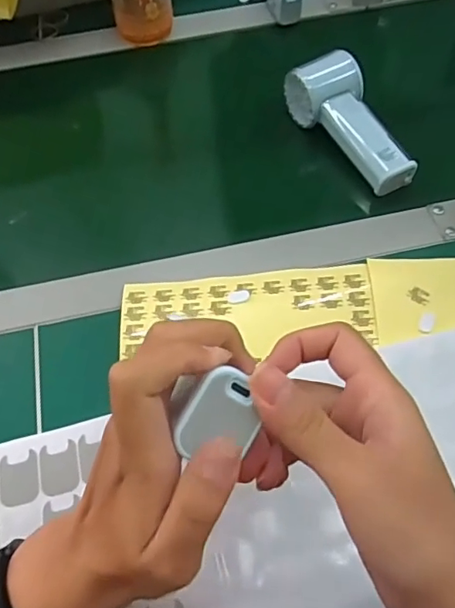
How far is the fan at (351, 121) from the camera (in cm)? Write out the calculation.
Edges: (308, 62), (386, 194)
True span ≈ 14.3 cm
Span in the image = sqrt((386 - 308)^2 + (194 - 62)^2) = 153 px
Focal length ≈ 530 px
Distance from the camera = focal length * true span / span in the image = 530 * 14.3 / 153 = 49.5 cm
